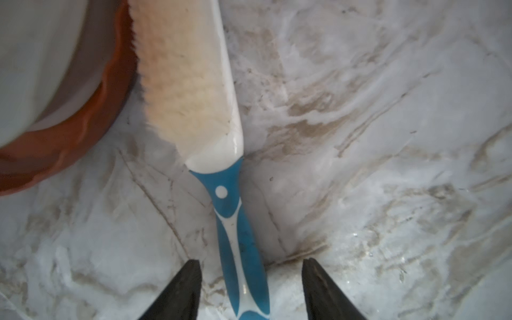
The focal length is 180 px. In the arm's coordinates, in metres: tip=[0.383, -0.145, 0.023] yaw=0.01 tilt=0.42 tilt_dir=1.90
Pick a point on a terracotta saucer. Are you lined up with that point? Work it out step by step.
Terracotta saucer: pixel (43, 161)
Where the gripper would land: (253, 267)
Gap right in the image ≈ -0.117 m
Gap up in the image ≈ 0.054 m
Image right, in the arm's axes = (cos(yaw), sin(yaw)) = (cos(0.01), sin(0.01)) = (1.000, 0.010)
Image up, in the arm's axes = (-sin(yaw), cos(yaw)) = (-0.010, 1.000)
Move = gap right × image right + gap up × image up = -0.117 × (1.000, 0.010) + 0.054 × (-0.010, 1.000) = (-0.118, 0.053) m
New position = tip + move = (0.383, -0.145) + (-0.118, 0.053) = (0.265, -0.092) m
Length of the move = √((-0.118)² + 0.053²) = 0.129 m
Lined up (within 0.02 m)? 0.129 ≥ 0.02, so no
